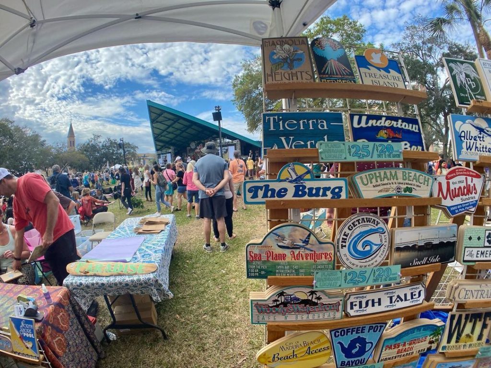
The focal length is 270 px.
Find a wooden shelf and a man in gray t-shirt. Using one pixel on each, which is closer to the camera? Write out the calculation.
Wooden shelf: pixel (351, 202), depth ≈ 134.1 cm
Man in gray t-shirt: pixel (212, 191), depth ≈ 374.4 cm
Depths: 134.1 < 374.4
Closer: wooden shelf
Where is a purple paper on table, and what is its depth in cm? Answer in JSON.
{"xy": [115, 249], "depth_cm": 269.3}
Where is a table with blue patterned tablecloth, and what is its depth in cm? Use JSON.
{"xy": [132, 282], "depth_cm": 216.6}
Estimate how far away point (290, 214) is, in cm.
142.6
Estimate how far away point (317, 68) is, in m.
1.508
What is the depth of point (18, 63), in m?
2.828
